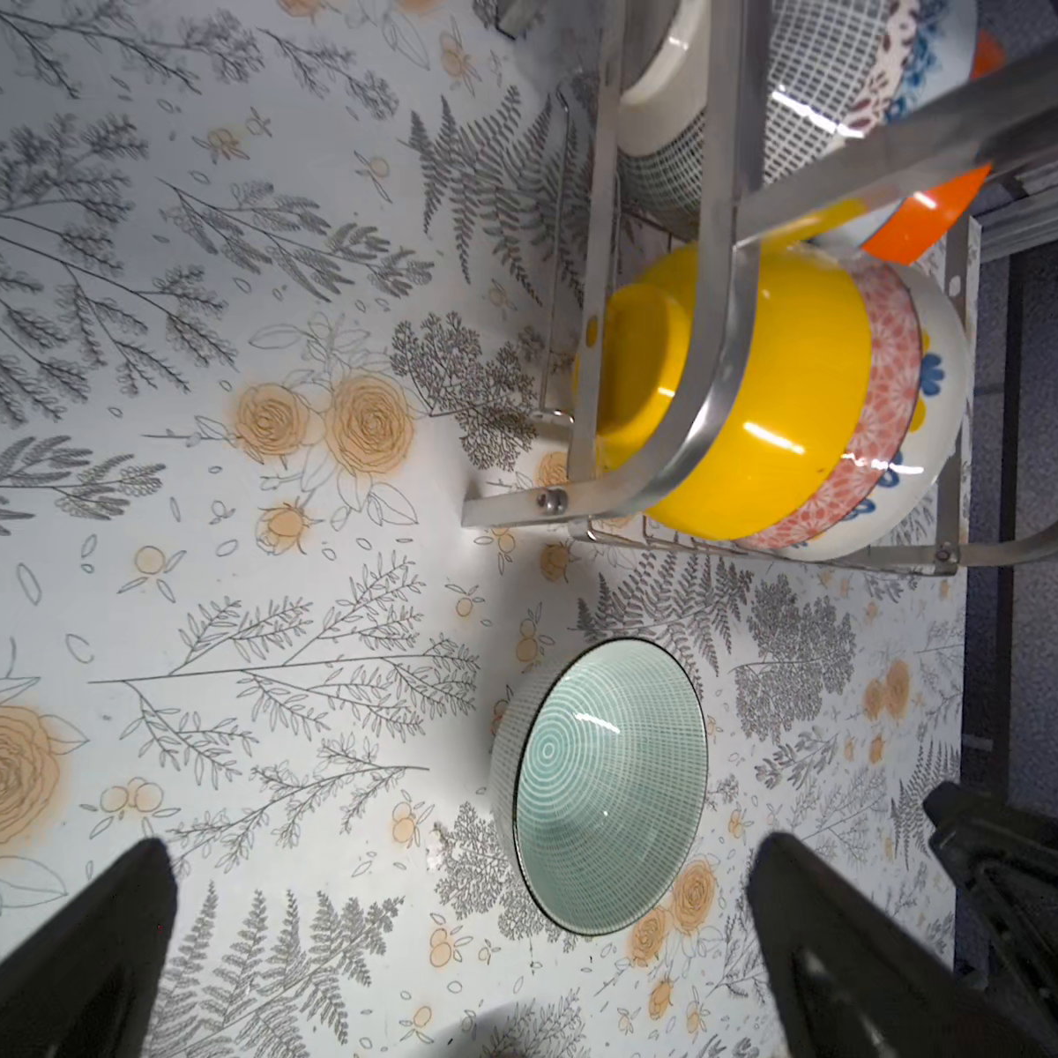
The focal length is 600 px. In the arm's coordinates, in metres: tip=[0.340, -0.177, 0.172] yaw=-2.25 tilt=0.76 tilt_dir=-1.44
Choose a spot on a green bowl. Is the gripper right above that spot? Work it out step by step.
Green bowl: pixel (610, 788)
Where the gripper would land: (231, 688)
Gap right in the image ≈ 0.187 m
Gap up in the image ≈ -0.066 m
Image right, in the arm's axes = (cos(yaw), sin(yaw)) = (cos(-2.25), sin(-2.25)) = (-0.628, -0.778)
Image up, in the arm's axes = (-sin(yaw), cos(yaw)) = (0.778, -0.628)
Move = gap right × image right + gap up × image up = 0.187 × (-0.628, -0.778) + (-0.066) × (0.778, -0.628) = (-0.169, -0.104) m
Goal = tip + move = (0.340, -0.177) + (-0.169, -0.104) = (0.171, -0.281) m
Length of the move = √((-0.169)² + (-0.104)²) = 0.198 m
Lined up (within 0.02 m)? 0.198 ≥ 0.02, so no
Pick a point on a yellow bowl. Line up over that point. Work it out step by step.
Yellow bowl: pixel (766, 386)
Where the gripper would land: (231, 688)
Gap right in the image ≈ 0.131 m
Gap up in the image ≈ 0.097 m
Image right, in the arm's axes = (cos(yaw), sin(yaw)) = (cos(-2.25), sin(-2.25)) = (-0.628, -0.778)
Image up, in the arm's axes = (-sin(yaw), cos(yaw)) = (0.778, -0.628)
Move = gap right × image right + gap up × image up = 0.131 × (-0.628, -0.778) + 0.097 × (0.778, -0.628) = (-0.007, -0.163) m
Goal = tip + move = (0.340, -0.177) + (-0.007, -0.163) = (0.333, -0.340) m
Length of the move = √((-0.007)² + (-0.163)²) = 0.163 m
Already lined up (within 0.02 m)? 0.163 ≥ 0.02, so no
